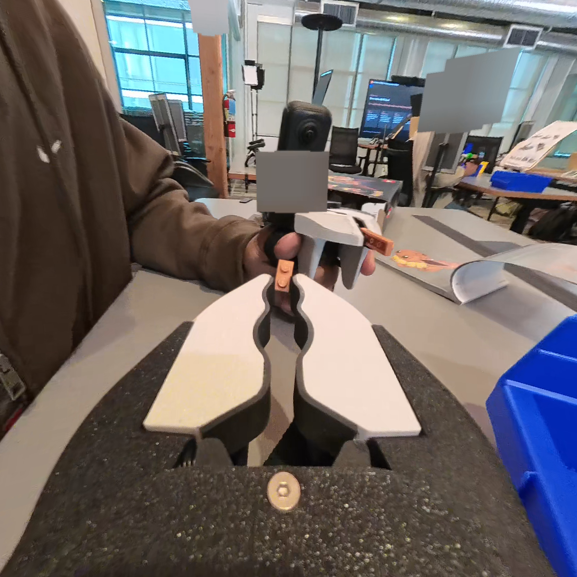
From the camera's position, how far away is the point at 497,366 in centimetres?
26.2

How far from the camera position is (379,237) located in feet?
0.502

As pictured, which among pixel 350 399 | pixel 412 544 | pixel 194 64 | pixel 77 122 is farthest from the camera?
pixel 194 64

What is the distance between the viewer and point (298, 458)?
169 millimetres

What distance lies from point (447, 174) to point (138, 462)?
2.326m

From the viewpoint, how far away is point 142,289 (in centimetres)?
33.3

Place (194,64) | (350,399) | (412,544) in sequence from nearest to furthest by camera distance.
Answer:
(412,544) → (350,399) → (194,64)

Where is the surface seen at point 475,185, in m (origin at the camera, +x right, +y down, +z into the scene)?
(1.391, -0.765, 2.129)

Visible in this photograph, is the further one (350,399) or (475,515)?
(350,399)

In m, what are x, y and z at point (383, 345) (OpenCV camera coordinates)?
(0.030, 0.018, 0.088)

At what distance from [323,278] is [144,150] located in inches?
11.59

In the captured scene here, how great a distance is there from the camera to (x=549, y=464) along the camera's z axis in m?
0.131

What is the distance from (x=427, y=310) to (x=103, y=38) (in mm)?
4692

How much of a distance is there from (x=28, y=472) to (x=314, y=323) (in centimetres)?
19.1

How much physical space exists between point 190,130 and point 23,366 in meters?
4.326

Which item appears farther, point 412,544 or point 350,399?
point 350,399

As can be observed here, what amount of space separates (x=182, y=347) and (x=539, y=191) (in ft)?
8.951

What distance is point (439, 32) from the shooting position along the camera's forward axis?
4.887 meters

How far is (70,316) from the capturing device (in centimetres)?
23.8

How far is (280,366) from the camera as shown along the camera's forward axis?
24.2 cm

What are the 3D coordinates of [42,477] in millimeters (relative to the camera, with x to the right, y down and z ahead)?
(-139, 107, 152)

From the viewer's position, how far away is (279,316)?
0.305m

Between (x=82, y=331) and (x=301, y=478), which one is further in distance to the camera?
(x=82, y=331)
